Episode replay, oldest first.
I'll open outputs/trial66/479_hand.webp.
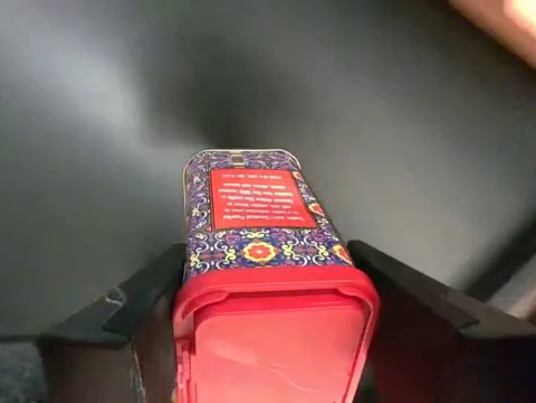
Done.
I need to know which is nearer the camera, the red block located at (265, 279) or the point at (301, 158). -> The red block located at (265, 279)
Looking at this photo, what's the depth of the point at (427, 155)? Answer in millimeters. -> Approximately 229 mm
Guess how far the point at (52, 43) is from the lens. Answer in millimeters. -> Approximately 184 mm
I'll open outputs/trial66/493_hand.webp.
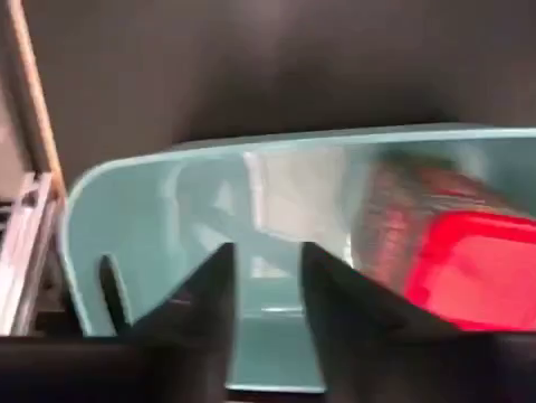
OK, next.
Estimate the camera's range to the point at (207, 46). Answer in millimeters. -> Approximately 185 mm
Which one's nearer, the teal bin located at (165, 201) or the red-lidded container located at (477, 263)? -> The red-lidded container
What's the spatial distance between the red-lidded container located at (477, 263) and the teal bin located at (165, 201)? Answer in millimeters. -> Approximately 160 mm
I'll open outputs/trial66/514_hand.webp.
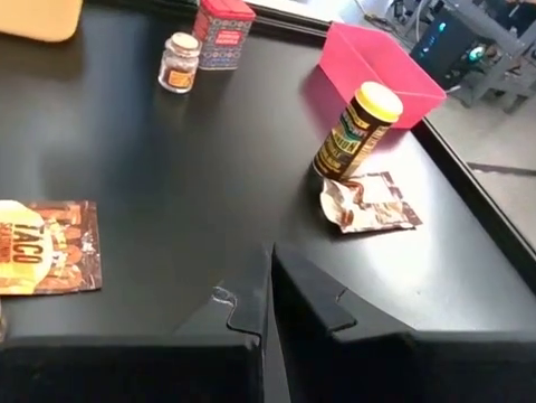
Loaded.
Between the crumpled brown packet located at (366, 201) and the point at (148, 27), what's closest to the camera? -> The crumpled brown packet located at (366, 201)
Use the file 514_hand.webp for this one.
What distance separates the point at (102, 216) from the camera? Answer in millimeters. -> Approximately 290 mm
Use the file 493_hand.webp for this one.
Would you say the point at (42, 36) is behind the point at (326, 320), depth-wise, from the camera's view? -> Yep
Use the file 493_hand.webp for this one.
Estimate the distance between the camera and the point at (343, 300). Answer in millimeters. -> Approximately 76 mm
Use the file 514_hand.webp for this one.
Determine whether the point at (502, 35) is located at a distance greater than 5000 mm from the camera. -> Nope
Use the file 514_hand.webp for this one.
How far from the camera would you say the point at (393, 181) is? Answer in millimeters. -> Approximately 474 mm
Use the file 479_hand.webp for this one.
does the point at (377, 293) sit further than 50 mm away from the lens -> Yep
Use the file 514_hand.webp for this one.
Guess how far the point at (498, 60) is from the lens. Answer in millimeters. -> Approximately 3040 mm
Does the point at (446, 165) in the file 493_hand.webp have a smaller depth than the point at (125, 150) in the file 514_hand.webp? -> Yep
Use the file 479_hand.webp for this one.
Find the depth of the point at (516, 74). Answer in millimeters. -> Approximately 216 mm
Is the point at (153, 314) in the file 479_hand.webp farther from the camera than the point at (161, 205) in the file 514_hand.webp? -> Nope
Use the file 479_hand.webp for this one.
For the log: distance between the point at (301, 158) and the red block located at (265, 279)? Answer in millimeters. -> Approximately 153 mm
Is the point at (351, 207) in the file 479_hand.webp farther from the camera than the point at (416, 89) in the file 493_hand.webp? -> Yep
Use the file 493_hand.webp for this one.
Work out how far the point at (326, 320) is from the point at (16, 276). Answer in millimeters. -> Approximately 196 mm
